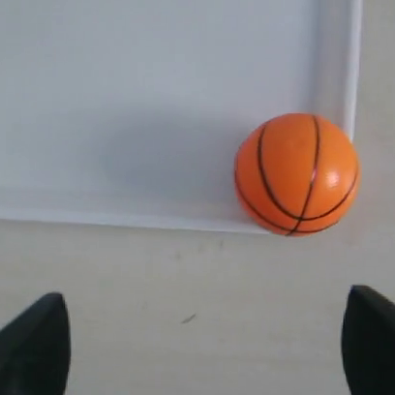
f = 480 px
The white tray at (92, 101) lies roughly 204 millimetres from the fingertips.
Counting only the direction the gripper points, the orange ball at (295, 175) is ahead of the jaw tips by 97 millimetres.
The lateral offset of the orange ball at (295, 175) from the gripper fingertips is 39 millimetres right.
